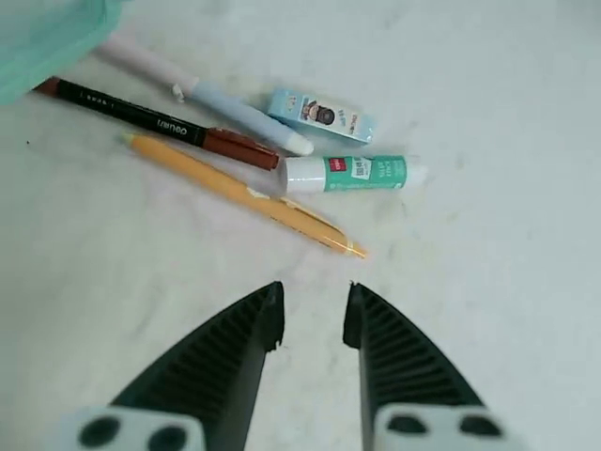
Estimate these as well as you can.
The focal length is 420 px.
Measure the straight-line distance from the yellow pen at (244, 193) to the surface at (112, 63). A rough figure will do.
Roughly 103 mm in a straight line.
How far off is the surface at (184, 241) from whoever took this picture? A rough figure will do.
About 238 mm.
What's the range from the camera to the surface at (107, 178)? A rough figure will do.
Approximately 229 mm.
